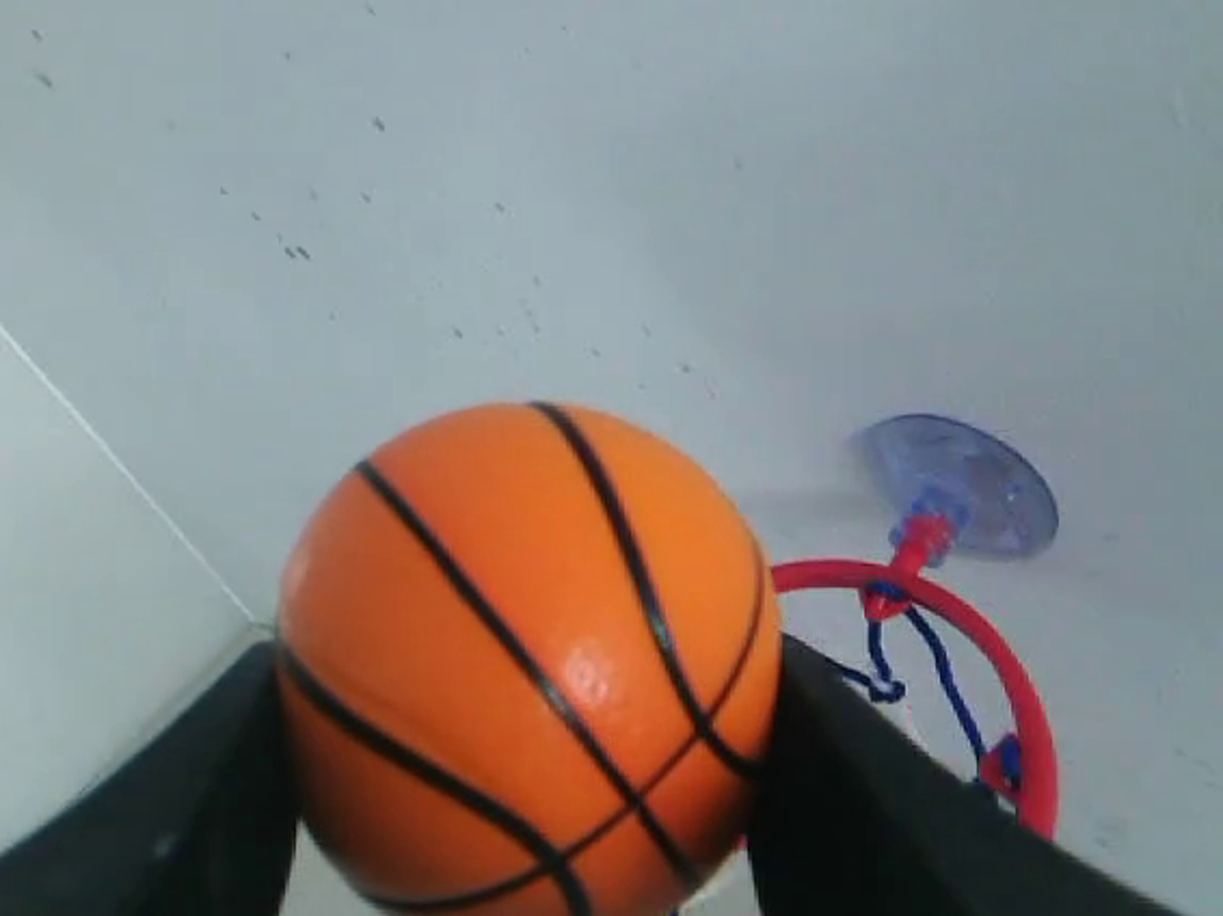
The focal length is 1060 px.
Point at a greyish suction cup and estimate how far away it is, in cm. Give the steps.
Position in the image: (962, 485)
Endpoints: (878, 488), (1049, 488)
Size in the image = 1049 - 878 = 171 px
Physical size: about 3.7 cm
Distance from the camera = focal length * physical size / size in the image = 1060 * 3.7 / 171 = 22.9 cm
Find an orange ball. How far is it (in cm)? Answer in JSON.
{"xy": [528, 672], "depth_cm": 9.2}
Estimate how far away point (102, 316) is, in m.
0.559
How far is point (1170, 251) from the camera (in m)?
0.160
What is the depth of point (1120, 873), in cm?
27.9
